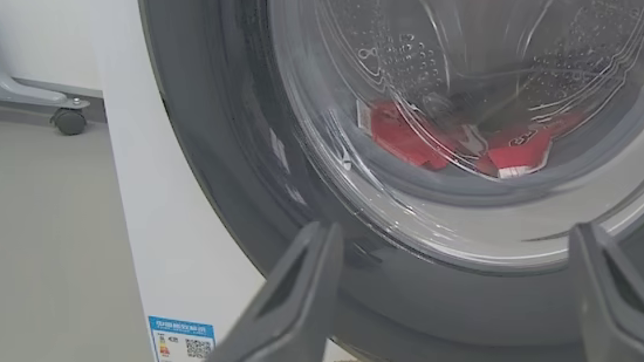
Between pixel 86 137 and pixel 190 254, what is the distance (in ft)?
2.116

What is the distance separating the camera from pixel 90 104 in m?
1.319

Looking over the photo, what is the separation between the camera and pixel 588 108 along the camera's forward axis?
43.4 cm

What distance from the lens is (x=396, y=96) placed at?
0.494 m

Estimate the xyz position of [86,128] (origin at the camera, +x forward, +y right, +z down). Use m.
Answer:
(1.226, -0.437, -0.101)

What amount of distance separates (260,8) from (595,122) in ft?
0.916

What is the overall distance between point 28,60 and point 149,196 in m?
0.848

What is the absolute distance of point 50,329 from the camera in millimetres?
714

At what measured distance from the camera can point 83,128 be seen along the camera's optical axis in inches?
47.94

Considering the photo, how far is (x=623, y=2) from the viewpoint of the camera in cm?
39.2

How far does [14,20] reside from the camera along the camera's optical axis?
1.256 meters

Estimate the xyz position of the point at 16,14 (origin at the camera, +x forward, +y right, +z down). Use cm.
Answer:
(124.6, -56.8, -31.8)

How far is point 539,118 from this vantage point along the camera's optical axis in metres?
0.458

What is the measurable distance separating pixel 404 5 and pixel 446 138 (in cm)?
11.7

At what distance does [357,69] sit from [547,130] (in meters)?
0.169

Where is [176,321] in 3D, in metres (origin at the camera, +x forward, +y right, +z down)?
(0.668, -0.151, 0.152)

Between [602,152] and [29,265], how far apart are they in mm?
693

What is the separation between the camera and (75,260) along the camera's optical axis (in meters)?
0.810
